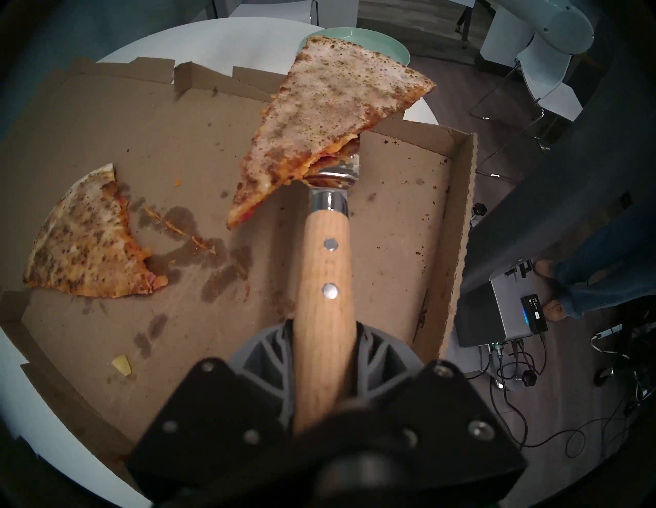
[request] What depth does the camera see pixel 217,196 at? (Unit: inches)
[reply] About 10.4 in.
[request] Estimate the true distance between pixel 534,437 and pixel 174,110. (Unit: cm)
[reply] Straight line: 148.1 cm.
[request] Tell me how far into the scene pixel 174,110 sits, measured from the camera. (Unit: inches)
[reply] Roughly 12.8 in from the viewpoint.
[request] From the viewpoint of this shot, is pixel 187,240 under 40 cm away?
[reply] yes
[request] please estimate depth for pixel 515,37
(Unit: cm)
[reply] About 140.1 cm.
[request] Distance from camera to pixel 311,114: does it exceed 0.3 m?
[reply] no
